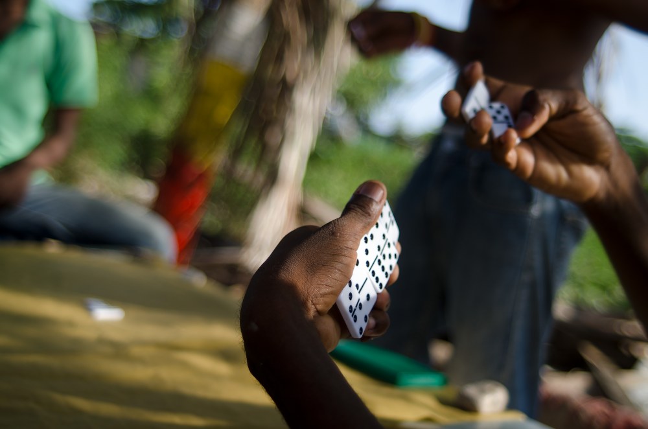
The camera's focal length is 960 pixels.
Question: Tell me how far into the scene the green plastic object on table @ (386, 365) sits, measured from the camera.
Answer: Along the camera's viewing axis, the green plastic object on table @ (386, 365) is 104.9 cm out.

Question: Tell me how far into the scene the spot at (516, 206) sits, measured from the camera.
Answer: Along the camera's viewing axis, the spot at (516, 206) is 113.3 cm out.

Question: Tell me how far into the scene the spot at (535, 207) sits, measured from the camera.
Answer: Along the camera's viewing axis, the spot at (535, 207) is 112.2 cm out.

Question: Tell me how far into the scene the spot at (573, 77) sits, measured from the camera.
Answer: Along the camera's viewing axis, the spot at (573, 77) is 110.5 cm out.

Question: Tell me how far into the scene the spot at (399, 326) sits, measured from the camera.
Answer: Along the camera's viewing axis, the spot at (399, 326) is 127.2 cm out.

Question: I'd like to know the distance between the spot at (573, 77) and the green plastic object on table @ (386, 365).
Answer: The straight-line distance between the spot at (573, 77) and the green plastic object on table @ (386, 365) is 39.5 cm.

